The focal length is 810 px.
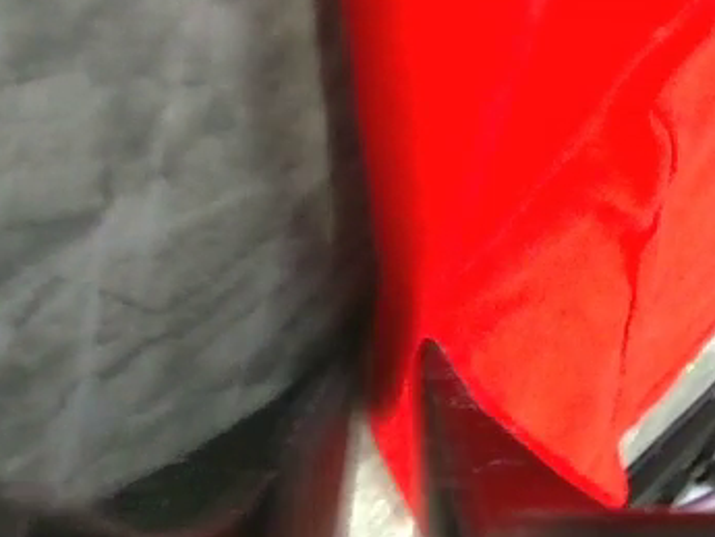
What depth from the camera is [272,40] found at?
103 millimetres

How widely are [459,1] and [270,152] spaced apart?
1.40 inches

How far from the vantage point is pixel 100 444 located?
12.2 cm

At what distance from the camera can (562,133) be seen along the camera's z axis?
0.530ft

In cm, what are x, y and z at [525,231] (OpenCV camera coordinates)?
(3.6, -0.8, 17.3)

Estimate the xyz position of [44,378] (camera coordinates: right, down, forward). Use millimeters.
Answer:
(-41, 14, 108)

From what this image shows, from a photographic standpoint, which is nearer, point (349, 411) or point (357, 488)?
point (349, 411)

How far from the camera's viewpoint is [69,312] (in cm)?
10.5

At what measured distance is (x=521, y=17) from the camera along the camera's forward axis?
129 millimetres

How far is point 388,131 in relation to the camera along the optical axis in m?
0.121

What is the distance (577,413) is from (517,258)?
0.099 meters

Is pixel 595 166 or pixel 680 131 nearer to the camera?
pixel 595 166

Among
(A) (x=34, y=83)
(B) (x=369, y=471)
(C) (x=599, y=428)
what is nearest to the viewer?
(A) (x=34, y=83)

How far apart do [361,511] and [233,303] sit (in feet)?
0.305

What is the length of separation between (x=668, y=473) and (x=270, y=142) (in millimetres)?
356

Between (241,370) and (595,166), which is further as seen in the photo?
(595,166)

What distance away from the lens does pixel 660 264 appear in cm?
25.3

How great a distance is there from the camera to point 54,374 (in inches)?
4.28

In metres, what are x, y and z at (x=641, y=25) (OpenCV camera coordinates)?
(0.058, -0.050, 0.161)

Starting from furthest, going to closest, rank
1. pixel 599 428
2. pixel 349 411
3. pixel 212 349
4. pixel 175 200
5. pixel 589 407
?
pixel 599 428
pixel 589 407
pixel 349 411
pixel 212 349
pixel 175 200

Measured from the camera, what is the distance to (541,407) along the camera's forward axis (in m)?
0.232

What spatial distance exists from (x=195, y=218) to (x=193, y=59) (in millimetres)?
23

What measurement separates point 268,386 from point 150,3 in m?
0.054
